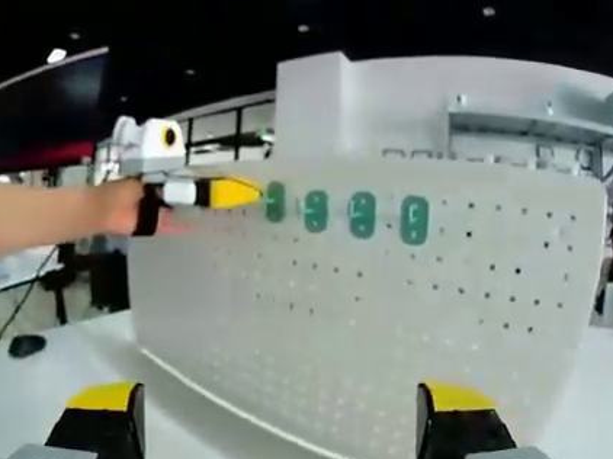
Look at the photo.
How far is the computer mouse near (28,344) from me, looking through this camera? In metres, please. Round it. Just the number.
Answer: 0.41
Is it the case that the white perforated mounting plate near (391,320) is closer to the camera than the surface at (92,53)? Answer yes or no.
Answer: Yes.
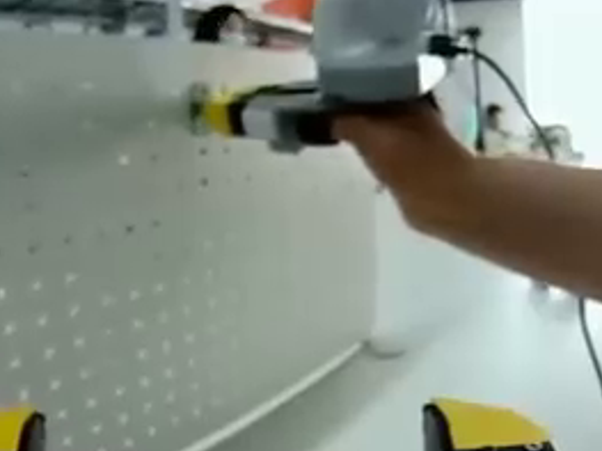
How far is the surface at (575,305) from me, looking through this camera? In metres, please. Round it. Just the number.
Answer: 0.73
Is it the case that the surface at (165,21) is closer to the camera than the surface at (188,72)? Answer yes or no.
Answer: No.
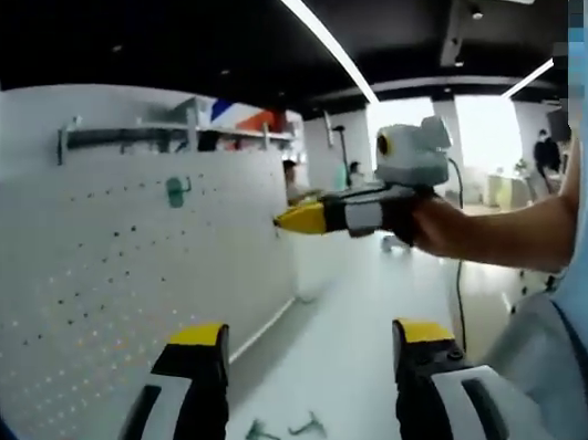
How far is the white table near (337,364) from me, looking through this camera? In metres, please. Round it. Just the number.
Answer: 0.34
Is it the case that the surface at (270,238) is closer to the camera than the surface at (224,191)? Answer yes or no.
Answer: No.
